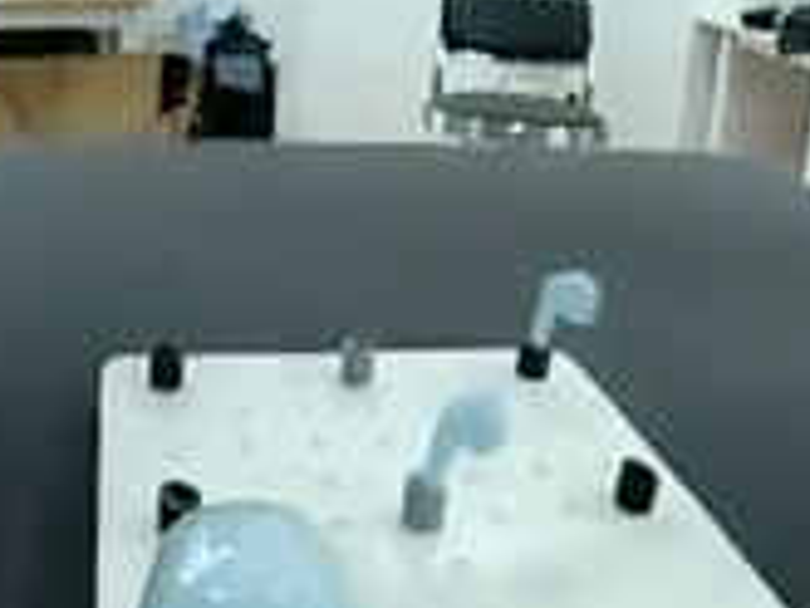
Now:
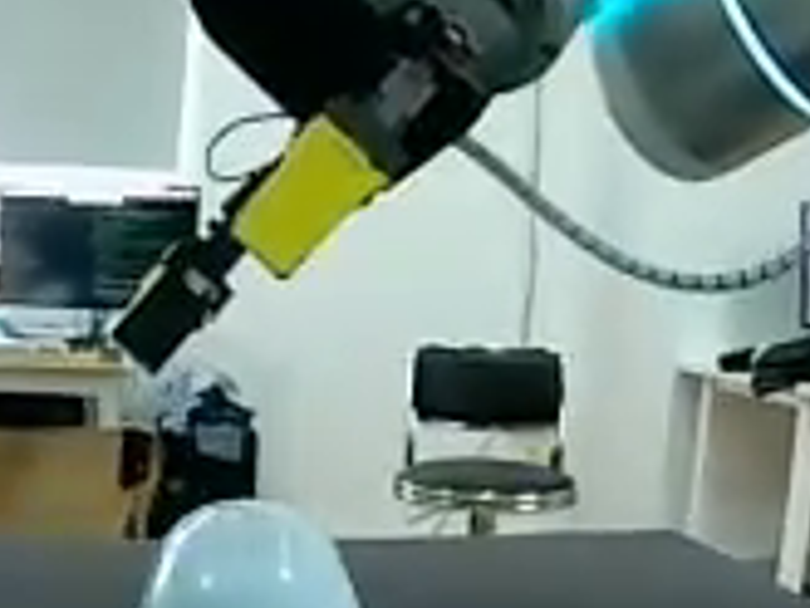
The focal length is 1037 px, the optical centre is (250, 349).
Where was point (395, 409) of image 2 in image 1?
[421, 40]
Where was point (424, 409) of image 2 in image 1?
[452, 40]
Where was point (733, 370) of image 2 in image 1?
[756, 27]
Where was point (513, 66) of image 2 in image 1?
out of view
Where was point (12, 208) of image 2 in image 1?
out of view
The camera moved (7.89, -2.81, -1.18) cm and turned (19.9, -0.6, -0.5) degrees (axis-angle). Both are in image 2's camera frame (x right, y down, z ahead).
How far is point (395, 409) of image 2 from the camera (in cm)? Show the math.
Match in image 1: (421, 40)
Lens distortion: too large to triangulate
Depth ≈ 293.3 cm
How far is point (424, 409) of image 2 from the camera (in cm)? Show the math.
Match in image 1: (452, 40)
Lens distortion: too large to triangulate
Depth ≈ 214.2 cm
